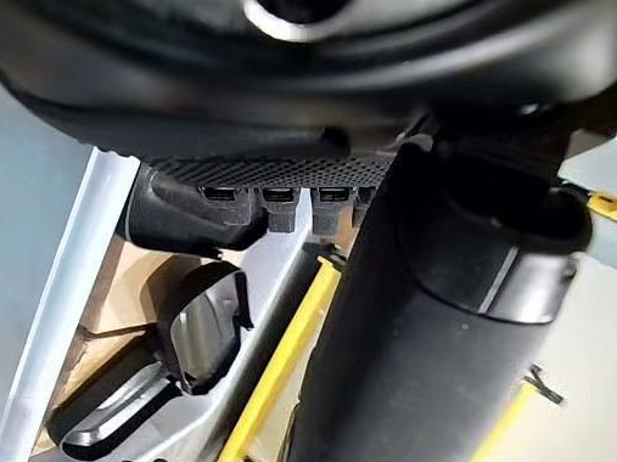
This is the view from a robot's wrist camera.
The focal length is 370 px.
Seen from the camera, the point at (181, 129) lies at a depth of 0.06 metres.
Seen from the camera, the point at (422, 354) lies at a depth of 0.07 metres.
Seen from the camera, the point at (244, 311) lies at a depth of 0.61 metres.
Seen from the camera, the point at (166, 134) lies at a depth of 0.07 metres.
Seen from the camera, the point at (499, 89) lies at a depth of 0.05 metres.
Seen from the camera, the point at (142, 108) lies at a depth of 0.06 metres.
